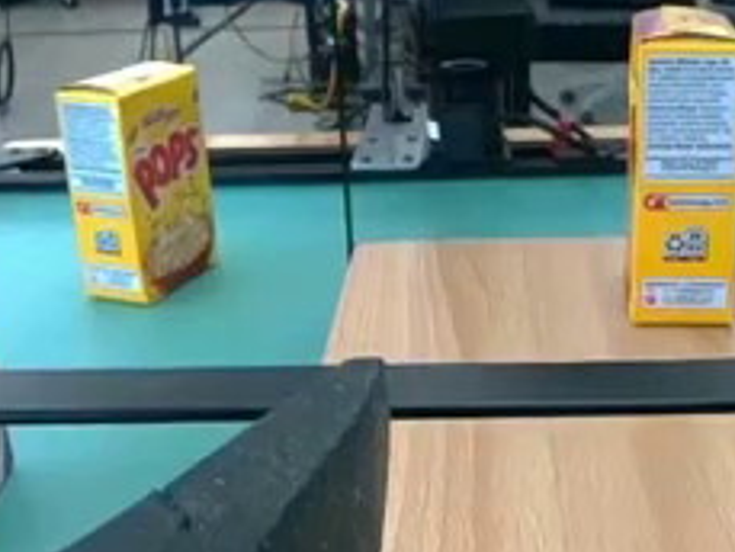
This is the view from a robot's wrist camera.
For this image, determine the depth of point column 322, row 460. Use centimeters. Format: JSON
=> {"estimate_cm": 8.2}
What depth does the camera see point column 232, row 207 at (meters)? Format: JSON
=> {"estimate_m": 0.756}
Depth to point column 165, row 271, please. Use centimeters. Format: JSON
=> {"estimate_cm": 61.7}
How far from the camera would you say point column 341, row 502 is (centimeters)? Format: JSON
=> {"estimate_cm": 8.5}
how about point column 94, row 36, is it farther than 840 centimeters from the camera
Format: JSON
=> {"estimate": false}
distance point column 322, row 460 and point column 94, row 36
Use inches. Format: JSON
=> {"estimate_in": 183.6}
